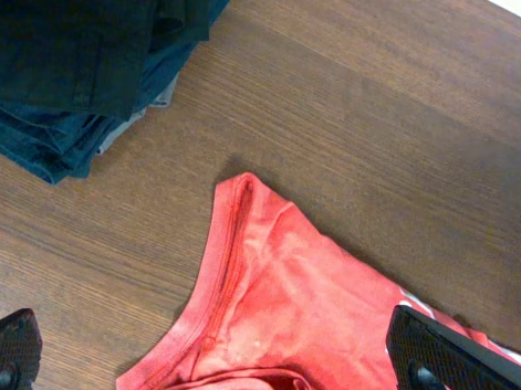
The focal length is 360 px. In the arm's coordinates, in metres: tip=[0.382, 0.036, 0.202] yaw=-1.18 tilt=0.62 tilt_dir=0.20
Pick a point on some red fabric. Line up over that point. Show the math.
Red fabric: pixel (275, 335)
Going straight down, the gripper lands at: (180, 277)
Gap right in the image ≈ 0.081 m
Gap up in the image ≈ -0.047 m
Image right, in the arm's axes = (cos(yaw), sin(yaw)) = (cos(-1.18), sin(-1.18)) = (0.381, -0.925)
Image up, in the arm's axes = (-sin(yaw), cos(yaw)) = (0.925, 0.381)
Move = gap right × image right + gap up × image up = 0.081 × (0.381, -0.925) + (-0.047) × (0.925, 0.381) = (-0.013, -0.093) m
Goal = tip + move = (0.382, 0.036) + (-0.013, -0.093) = (0.369, -0.057) m
Length of the move = √((-0.013)² + (-0.093)²) = 0.094 m
Already lined up (within 0.02 m)? 0.094 ≥ 0.02, so no
